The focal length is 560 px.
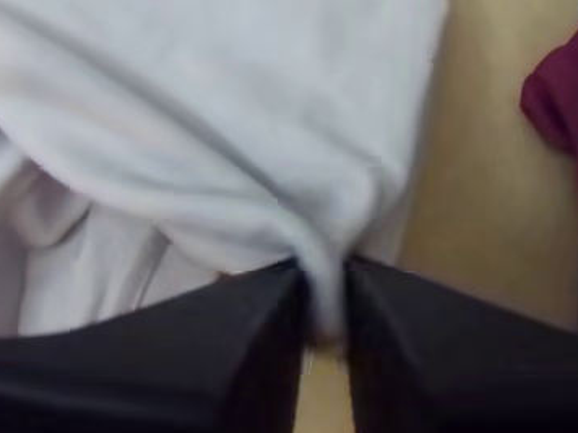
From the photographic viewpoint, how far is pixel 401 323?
6.7cm

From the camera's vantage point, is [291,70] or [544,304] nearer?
[291,70]

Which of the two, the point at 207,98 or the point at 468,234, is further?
the point at 468,234

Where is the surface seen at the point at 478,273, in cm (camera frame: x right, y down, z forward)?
(5.9, 1.9, 17.0)

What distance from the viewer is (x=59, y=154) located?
14.1 centimetres

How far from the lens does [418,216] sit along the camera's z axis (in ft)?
0.562

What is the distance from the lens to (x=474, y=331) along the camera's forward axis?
0.201ft

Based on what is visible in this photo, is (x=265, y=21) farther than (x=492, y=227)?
No

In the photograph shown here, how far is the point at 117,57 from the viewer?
0.477ft

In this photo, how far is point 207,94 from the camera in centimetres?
14.5

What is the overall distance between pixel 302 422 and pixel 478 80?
0.417 feet

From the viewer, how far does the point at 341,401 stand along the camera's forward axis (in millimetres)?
158

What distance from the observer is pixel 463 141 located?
17.8 centimetres

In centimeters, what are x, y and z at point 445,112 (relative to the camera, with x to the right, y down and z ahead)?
(5.2, -3.4, 17.9)

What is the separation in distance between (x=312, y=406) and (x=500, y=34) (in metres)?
0.145

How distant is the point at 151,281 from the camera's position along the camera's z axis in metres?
0.143

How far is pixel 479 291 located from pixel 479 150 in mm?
47

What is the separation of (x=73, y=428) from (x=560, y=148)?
0.186m

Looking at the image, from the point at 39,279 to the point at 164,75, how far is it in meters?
0.068

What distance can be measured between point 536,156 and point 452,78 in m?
0.041

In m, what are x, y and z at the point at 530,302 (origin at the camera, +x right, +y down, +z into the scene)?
(0.078, 0.031, 0.171)
